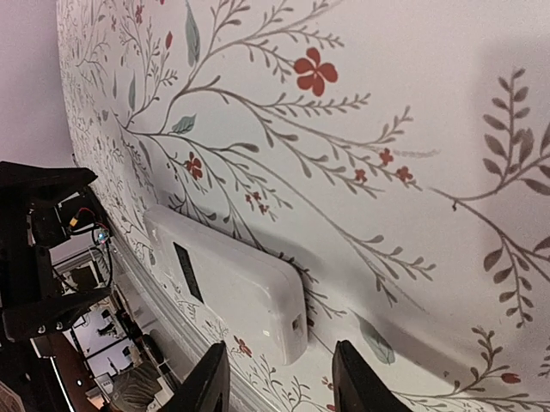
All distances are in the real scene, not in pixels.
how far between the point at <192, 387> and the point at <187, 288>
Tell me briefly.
Best guess: 11.2 cm.
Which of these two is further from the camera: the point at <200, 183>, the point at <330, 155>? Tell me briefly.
Probably the point at <200, 183>.
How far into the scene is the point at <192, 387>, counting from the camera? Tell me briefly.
It's 6.5 cm away.
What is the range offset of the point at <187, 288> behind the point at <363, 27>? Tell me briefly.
It's 11.0 cm farther away.
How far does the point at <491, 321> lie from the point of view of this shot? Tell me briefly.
The camera is 6.2 cm from the point at <491, 321>.
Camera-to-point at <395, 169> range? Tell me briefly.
Approximately 7.1 cm.
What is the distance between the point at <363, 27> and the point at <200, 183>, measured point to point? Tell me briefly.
I get 11.0 cm.
